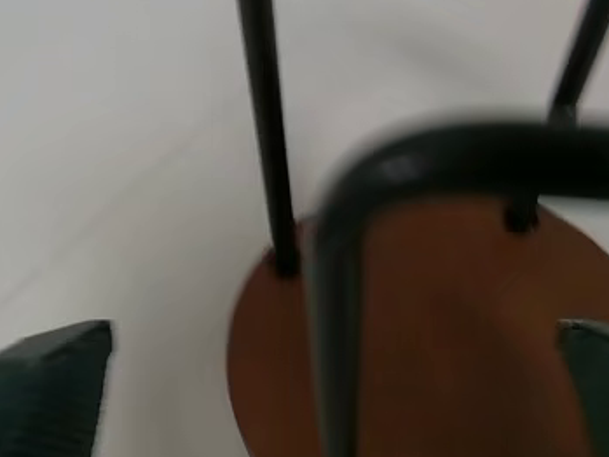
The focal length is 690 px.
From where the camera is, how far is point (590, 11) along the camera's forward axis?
0.14 m

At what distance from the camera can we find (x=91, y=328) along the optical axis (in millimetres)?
93

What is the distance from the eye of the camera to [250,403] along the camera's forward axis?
158mm

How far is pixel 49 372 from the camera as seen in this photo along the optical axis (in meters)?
0.08

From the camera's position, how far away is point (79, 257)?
20.7 cm

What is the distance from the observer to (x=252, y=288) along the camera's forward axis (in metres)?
0.18

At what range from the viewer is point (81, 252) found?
0.21 metres

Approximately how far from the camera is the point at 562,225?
18.3cm
